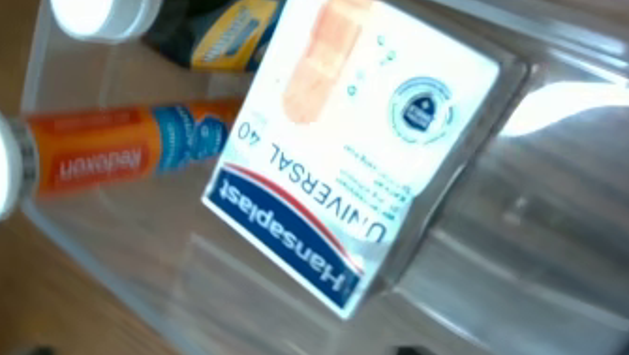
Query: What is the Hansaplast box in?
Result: A clear plastic bin
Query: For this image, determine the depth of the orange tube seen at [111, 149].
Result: 19.8 centimetres
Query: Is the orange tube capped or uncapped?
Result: Capped
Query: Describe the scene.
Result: A clear plastic bin on a brown surface holds a white and blue Hansaplast box, an orange Redoxon tube with a white cap, and a dark bottle with a white cap. The image is slightly blurry, and the box's printing appears upside down. The right part of the bin looks mostly empty.
